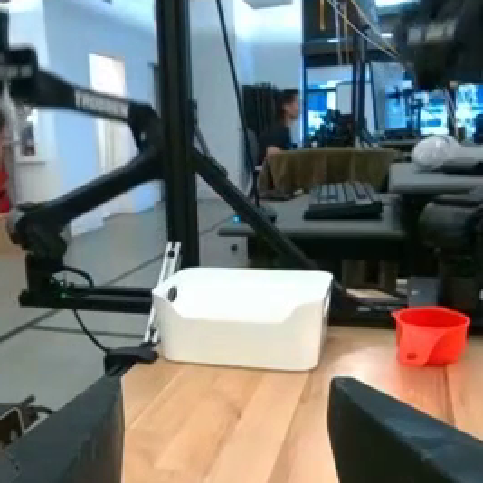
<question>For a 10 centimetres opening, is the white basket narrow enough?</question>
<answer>no</answer>
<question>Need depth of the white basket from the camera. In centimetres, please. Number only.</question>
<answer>63.0</answer>
